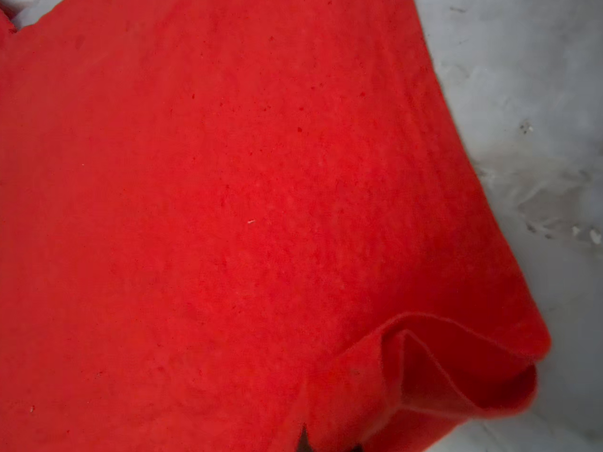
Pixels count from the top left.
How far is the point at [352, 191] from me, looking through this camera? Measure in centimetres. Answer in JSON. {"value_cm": 15.1}
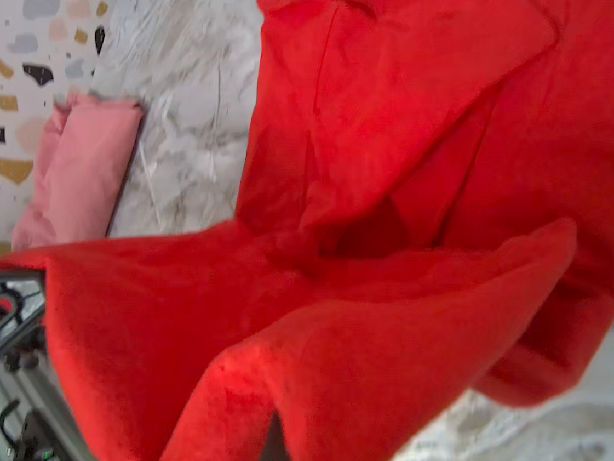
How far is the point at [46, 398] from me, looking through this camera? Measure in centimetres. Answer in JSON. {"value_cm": 47.0}
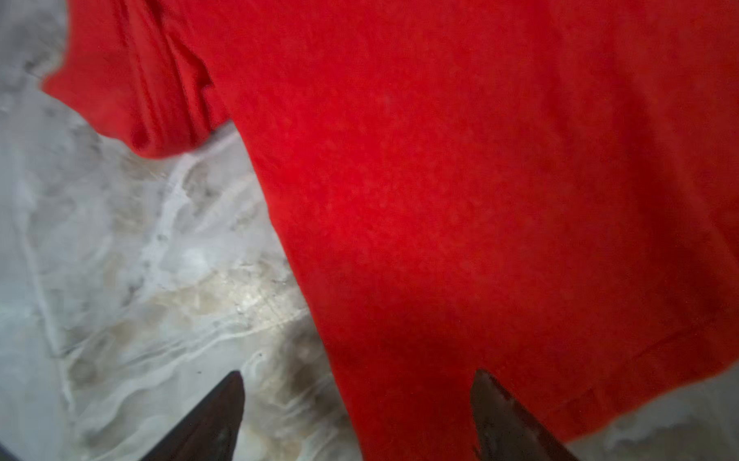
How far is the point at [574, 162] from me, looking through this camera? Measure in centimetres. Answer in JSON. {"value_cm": 10.1}
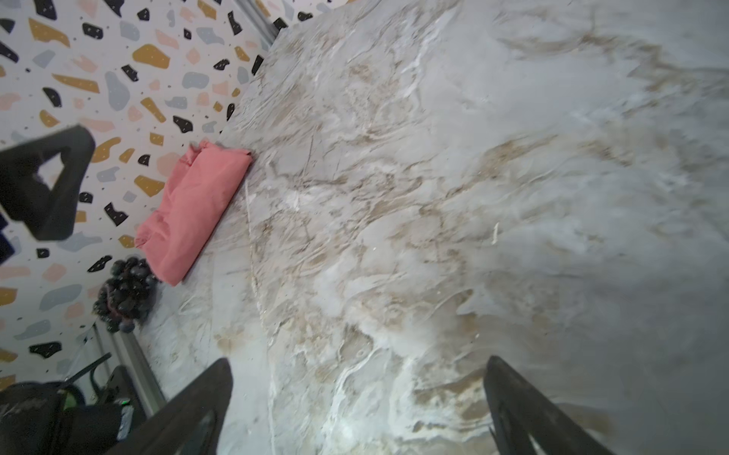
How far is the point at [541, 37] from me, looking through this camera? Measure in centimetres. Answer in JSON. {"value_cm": 25.7}
